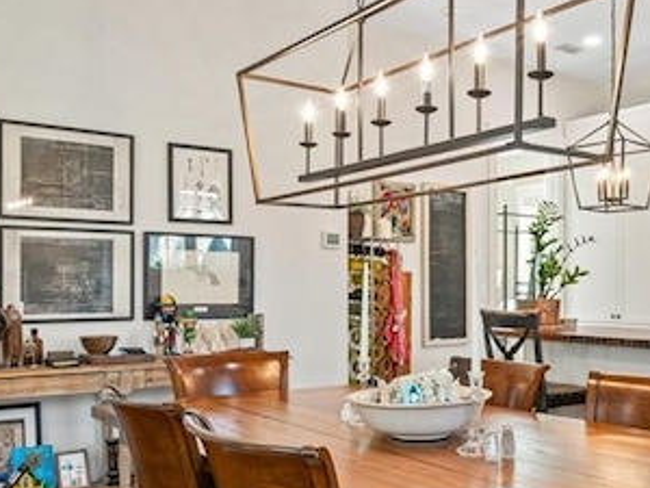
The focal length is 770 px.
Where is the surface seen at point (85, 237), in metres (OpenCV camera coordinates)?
(-1.28, -0.02, 4.50)

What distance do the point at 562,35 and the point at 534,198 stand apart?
73.3 inches

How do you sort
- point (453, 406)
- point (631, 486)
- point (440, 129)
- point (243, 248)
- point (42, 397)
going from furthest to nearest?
1. point (440, 129)
2. point (243, 248)
3. point (42, 397)
4. point (453, 406)
5. point (631, 486)

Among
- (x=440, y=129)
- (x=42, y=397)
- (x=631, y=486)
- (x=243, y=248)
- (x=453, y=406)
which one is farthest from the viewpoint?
(x=440, y=129)

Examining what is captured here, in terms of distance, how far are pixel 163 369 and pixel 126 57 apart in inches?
69.9

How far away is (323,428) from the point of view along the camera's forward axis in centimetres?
243

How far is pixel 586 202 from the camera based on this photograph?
272 inches

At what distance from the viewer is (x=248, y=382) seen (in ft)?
11.1

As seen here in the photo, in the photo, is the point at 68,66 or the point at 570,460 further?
the point at 68,66

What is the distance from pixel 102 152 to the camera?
15.0ft

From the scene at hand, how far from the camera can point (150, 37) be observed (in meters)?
4.77

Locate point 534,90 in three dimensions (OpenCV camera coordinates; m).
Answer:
(1.90, -1.39, 6.89)

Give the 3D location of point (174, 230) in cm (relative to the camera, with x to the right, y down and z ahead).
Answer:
(-86, -6, 477)

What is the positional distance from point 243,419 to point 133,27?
2.85 m

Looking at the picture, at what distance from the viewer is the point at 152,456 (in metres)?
2.07

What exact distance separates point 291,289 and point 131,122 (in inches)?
54.8

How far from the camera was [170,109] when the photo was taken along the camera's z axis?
189 inches

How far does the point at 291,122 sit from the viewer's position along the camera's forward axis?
5.29 metres

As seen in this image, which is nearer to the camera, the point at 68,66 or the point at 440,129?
the point at 68,66

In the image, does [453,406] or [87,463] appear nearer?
[453,406]

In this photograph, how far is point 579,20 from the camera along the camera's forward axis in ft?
18.9

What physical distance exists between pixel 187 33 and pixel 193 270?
140cm

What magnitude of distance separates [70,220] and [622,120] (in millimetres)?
4810
